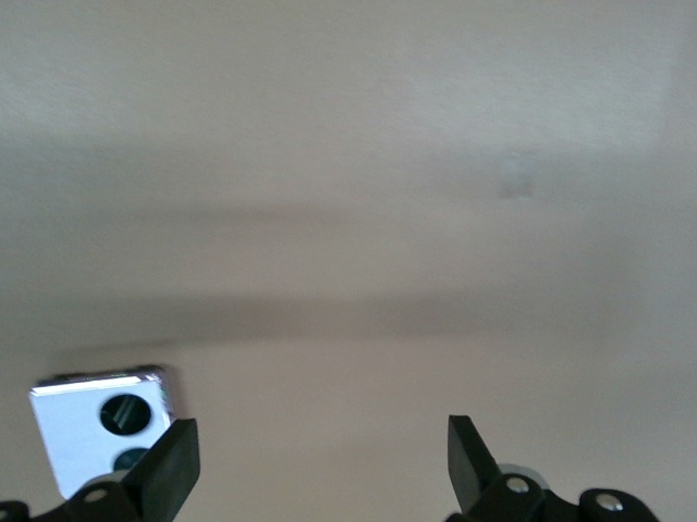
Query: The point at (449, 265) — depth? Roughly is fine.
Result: around 28 cm
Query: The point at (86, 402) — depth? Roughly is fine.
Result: around 26 cm
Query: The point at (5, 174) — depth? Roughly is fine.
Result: around 23 cm
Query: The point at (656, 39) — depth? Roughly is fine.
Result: around 26 cm
